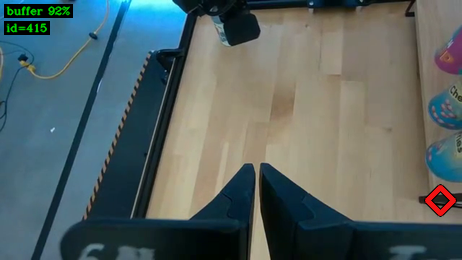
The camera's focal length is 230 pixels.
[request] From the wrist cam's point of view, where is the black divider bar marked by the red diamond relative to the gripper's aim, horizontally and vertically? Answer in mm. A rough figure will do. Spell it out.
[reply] right: two hundred ninety-nine millimetres; down: one hundred fifty-eight millimetres
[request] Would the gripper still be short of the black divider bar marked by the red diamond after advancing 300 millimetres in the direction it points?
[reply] nope
